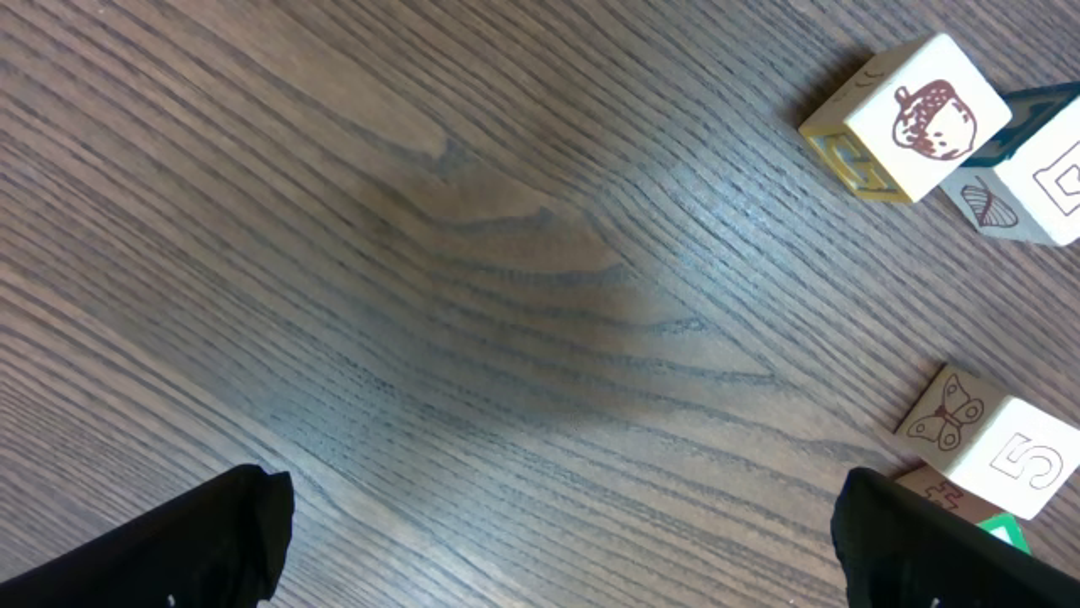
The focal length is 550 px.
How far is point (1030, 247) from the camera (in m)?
0.17
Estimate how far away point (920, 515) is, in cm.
7.4
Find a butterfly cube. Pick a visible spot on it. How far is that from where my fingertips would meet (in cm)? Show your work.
Where the fingertips would meet: pixel (538, 500), depth ≈ 9.5 cm
Butterfly cube: pixel (999, 446), depth ≈ 15.9 cm
Ahead = object depth − fingertip depth = 15.9 − 9.5 = 6.4 cm
Right of the fingertips ≈ 13.4 cm
Down from the fingertips ≈ 0.7 cm
Distance = √(ahead² + right² + down²) = √(6.4² + 13.4² + 0.7²) = 14.9 cm
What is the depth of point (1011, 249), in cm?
17.6
